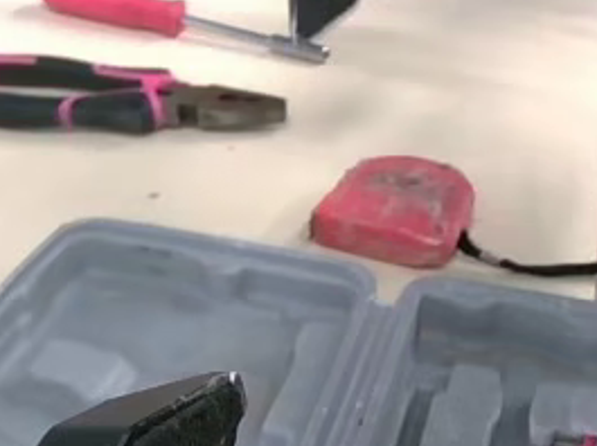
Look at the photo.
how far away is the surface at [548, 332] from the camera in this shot 300 mm
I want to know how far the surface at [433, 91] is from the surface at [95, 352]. 264 mm
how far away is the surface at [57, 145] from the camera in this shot 435 mm
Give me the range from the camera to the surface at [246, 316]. 319 mm
